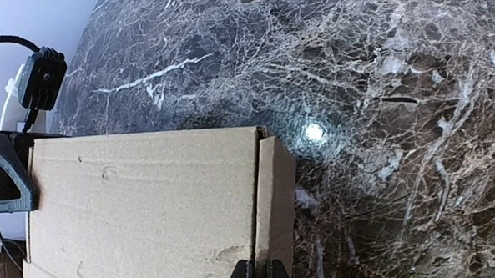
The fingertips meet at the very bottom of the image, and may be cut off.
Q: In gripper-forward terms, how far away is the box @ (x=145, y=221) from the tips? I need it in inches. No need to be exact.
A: 1 inch
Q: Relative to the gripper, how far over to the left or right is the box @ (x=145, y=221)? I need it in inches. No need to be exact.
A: 2 inches left
